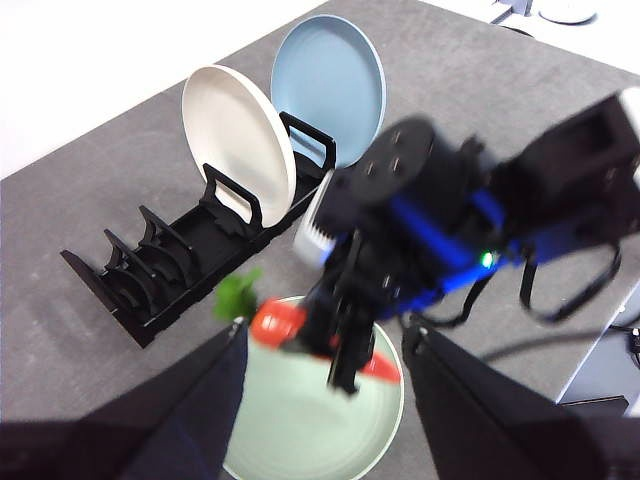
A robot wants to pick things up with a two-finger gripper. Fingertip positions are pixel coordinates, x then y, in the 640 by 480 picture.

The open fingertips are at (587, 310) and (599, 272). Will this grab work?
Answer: No

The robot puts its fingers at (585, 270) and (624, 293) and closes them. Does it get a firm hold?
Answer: Yes

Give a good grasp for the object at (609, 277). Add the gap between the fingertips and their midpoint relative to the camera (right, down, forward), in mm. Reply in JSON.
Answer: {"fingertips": [[581, 281], [607, 299]], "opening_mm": 32, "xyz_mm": [298, 56, 510]}

